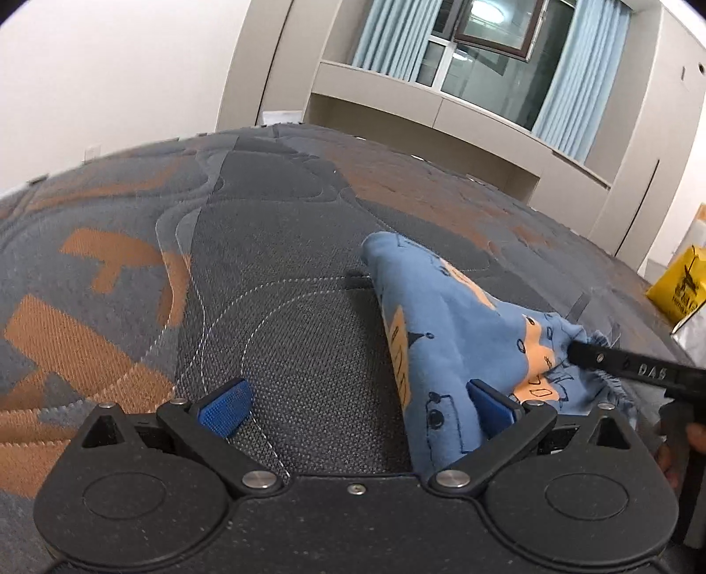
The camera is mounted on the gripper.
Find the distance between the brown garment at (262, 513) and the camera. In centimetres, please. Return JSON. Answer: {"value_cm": null}
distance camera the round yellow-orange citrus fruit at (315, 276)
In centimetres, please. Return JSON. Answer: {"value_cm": null}
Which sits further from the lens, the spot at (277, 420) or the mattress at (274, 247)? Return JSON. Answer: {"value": "mattress at (274, 247)"}
